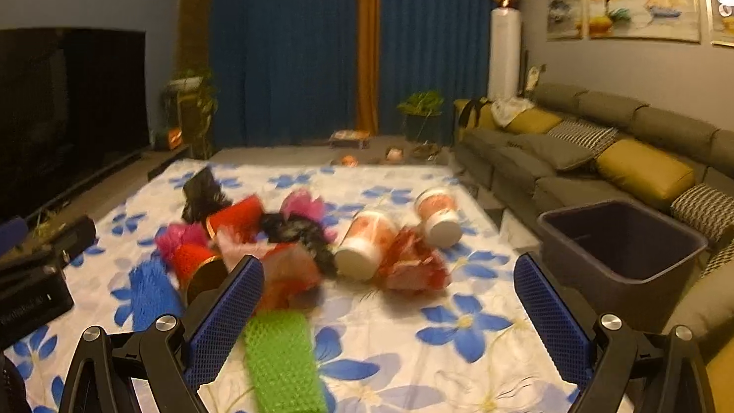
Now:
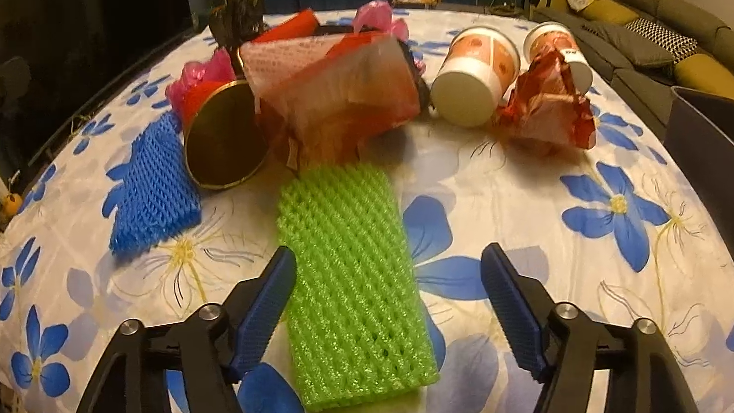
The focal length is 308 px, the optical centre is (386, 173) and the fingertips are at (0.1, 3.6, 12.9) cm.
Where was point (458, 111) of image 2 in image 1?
[352, 272]
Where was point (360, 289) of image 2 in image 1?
[288, 370]
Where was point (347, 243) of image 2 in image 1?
[282, 349]
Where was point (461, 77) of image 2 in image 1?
[351, 253]
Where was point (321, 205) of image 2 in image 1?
[268, 331]
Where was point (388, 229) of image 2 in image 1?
[302, 344]
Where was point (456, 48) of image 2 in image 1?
[352, 227]
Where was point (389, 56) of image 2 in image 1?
[301, 253]
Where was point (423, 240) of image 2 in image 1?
[325, 351]
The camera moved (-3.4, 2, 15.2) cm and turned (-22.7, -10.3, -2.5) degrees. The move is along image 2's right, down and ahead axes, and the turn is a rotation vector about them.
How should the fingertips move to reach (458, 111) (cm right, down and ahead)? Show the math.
Match in image 1: (352, 272)
Lens distortion: too large to triangulate
Depth ≈ 24.9 cm
Right of the camera ≈ 6.0 cm
Down from the camera ≈ -5.2 cm
From the fingertips = (right, down, depth) − fingertips = (6.0, -5.2, 24.9) − (0.1, 3.6, 12.9) = (5.9, -8.8, 12.0) cm
If I closed now, would that point be between the fingertips? no
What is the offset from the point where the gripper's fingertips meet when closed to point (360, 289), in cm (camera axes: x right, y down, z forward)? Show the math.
Match in image 1: (288, 370)
Lens distortion: too large to triangulate
Depth ≈ 12.5 cm
Right of the camera ≈ -1.1 cm
Down from the camera ≈ 5.0 cm
From the fingertips = (right, down, depth) − fingertips = (-1.1, 5.0, 12.5) − (0.1, 3.6, 12.9) = (-1.2, 1.4, -0.4) cm
If I closed now, would that point be between the fingertips? maybe
